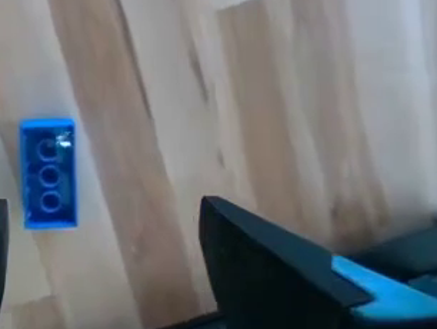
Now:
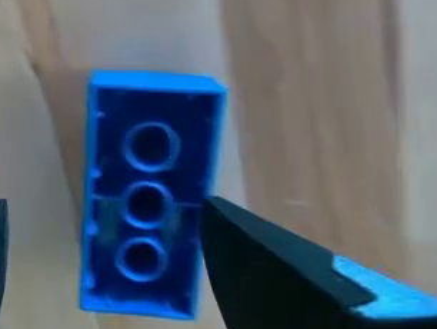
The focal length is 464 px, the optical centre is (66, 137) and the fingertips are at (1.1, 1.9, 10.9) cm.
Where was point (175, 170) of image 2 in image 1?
[59, 159]
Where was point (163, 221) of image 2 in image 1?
[58, 182]
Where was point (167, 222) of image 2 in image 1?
[60, 182]
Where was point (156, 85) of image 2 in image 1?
[48, 124]
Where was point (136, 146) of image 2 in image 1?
[42, 150]
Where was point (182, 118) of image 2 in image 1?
[60, 136]
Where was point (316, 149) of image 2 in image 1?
[123, 144]
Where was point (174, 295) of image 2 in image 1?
[68, 217]
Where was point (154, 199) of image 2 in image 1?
[53, 173]
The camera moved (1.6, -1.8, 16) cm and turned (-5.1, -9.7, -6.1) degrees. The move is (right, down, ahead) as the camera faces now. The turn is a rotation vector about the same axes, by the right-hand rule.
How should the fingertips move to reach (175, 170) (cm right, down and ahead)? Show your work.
In image 1: (59, 159)
Lens distortion: small
Without the rotation = (59, 159) rotated by (5.1, 9.7, 6.1) degrees = (138, 121)
Parallax in y = 121 - 170 = -49 px
Pixels from centre = 121 - 137 = -16 px
Depth = (focal length × move down - pixels from centre × move ahead) / parallax = (464 × (-1.8) - (-16) × 16) / (-49) = (-835.2 - (-256)) / (-49) = -579.2 / (-49) = 11.8 cm
Right of the camera = (x - centre x) × depth / focal length = (175 - 66) × 11.8 / 464 = 2.8 cm
Down from the camera = (y - centre y) × depth / focal length = (170 - 137) × 11.8 / 464 = 0.8 cm
From the fingertips = (right, down, depth) - fingertips = (2.8, 0.8, 11.8) - (1.1, 1.9, 10.9) = (1.7, -1.1, 0.9) cm
Between the fingers? maybe
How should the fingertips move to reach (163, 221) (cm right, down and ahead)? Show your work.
In image 1: (58, 182)
Lens distortion: small
Without the rotation = (58, 182) rotated by (5.1, 9.7, 6.1) degrees = (134, 144)
Parallax in y = 144 - 221 = -77 px
Pixels from centre = 144 - 137 = 7 px
Depth = (focal length × move down - pixels from centre × move ahead) / parallax = (464 × (-1.8) - 7 × 16) / (-77) = (-835.2 - 112) / (-77) = -947.2 / (-77) = 12.3 cm
Right of the camera = (x - centre x) × depth / focal length = (163 - 66) × 12.3 / 464 = 2.6 cm
Down from the camera = (y - centre y) × depth / focal length = (221 - 137) × 12.3 / 464 = 2.2 cm
From the fingertips = (right, down, depth) - fingertips = (2.6, 2.2, 12.3) - (1.1, 1.9, 10.9) = (1.5, 0.3, 1.4) cm
Between the fingers? maybe
